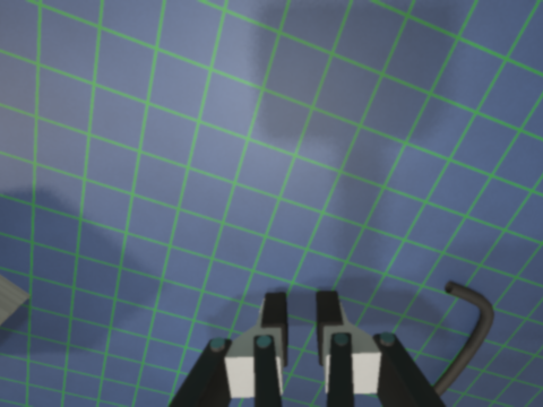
**how far away is point 34,149 from the camera in this shot
[cm] No need to be exact.**
12 cm

**what's the real distance point 275,260 to point 273,176
[cm] No need to be exact.**
3 cm

**What is the depth value of point 273,176 (cm)? No need to be exact.**
11 cm

**Next, the distance between point 1,228 and point 101,83. [cm] No need to be exact.**
7 cm

**I'm wondering how far point 34,149 is from point 123,214. [cm] No need to be exact.**
4 cm

